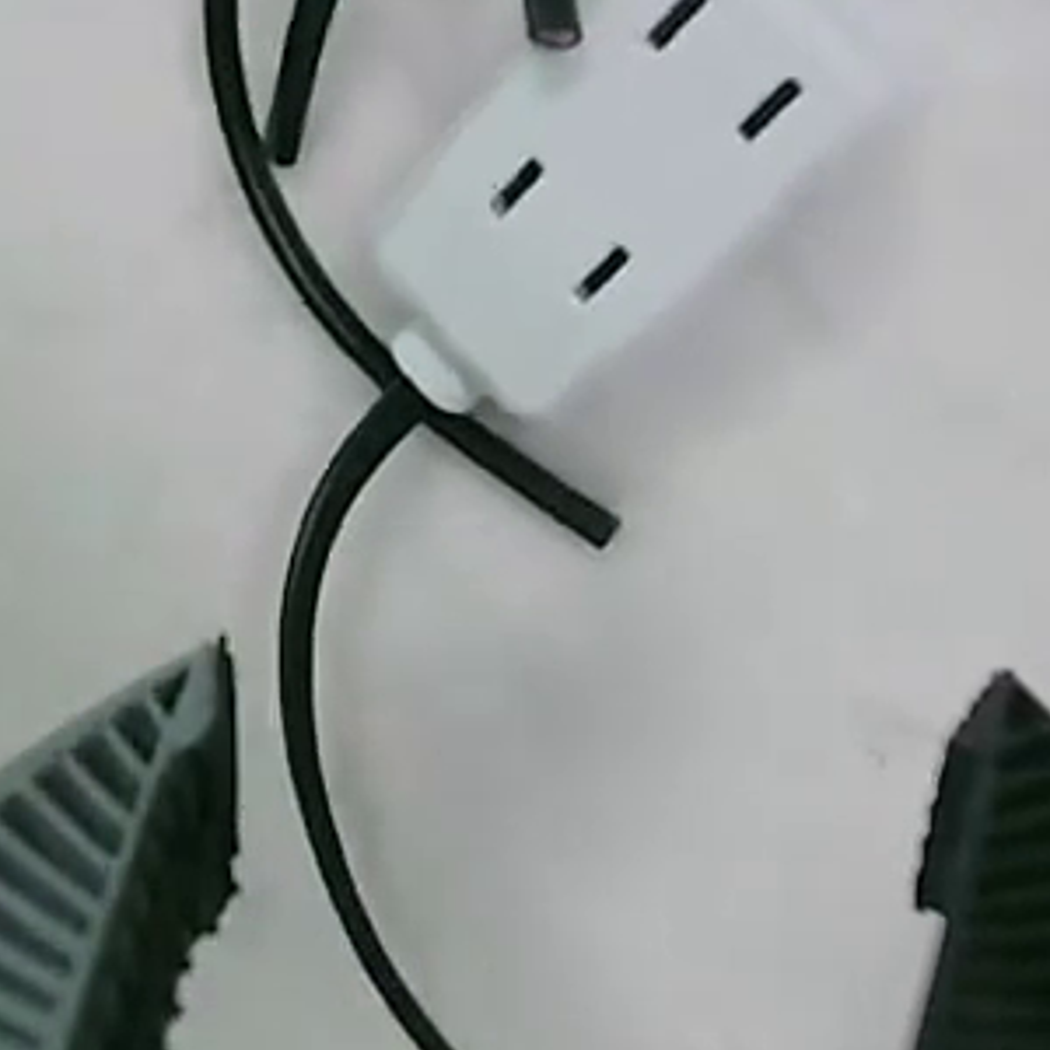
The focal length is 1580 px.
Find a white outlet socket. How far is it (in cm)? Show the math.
Pixel: (628, 162)
Edge pixels: (515, 66), (716, 272)
Size in pixels = √((716 − 515)² + (272 − 66)²) = 288 px
Actual size ≈ 3.0 cm
Depth = focal length × actual size / size in pixels = 1580 × 3.0 / 288 = 16.5 cm
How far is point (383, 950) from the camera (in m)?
0.201
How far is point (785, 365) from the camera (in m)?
0.168
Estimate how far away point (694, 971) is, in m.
0.188
